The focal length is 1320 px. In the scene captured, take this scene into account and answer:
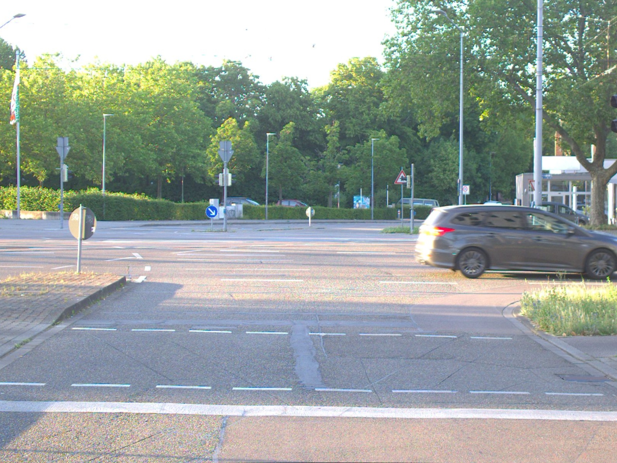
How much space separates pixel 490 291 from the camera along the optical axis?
23.9m

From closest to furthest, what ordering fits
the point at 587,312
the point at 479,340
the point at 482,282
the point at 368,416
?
1. the point at 368,416
2. the point at 479,340
3. the point at 587,312
4. the point at 482,282

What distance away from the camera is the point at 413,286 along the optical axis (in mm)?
24757

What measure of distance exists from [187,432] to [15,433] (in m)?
1.18

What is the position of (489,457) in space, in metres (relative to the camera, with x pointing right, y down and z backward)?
(1.17, 1.45, -8.51)

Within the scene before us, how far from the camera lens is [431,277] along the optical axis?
2662 centimetres

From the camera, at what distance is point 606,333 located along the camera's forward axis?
16368mm

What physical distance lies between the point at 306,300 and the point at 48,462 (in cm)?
1306

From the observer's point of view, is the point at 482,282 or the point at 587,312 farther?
the point at 482,282

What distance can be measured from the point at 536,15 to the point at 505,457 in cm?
5975

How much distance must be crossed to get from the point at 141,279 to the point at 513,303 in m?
7.43

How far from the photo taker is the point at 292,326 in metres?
16.6

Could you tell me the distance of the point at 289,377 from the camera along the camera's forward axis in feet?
40.2

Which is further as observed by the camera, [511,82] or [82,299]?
[511,82]

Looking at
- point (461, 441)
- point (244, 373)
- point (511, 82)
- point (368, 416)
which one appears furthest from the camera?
point (511, 82)

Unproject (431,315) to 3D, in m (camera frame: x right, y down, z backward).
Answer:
(1.80, 1.21, -19.23)

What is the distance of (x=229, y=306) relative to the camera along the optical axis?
19391 millimetres

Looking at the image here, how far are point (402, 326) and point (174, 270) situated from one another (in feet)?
35.2

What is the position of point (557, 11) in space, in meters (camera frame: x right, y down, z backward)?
(12.35, -10.85, -65.44)

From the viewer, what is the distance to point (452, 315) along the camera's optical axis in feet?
62.6

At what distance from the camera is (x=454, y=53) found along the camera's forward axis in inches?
2574

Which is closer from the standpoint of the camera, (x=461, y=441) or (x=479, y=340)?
(x=461, y=441)

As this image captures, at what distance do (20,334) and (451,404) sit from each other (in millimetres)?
6052
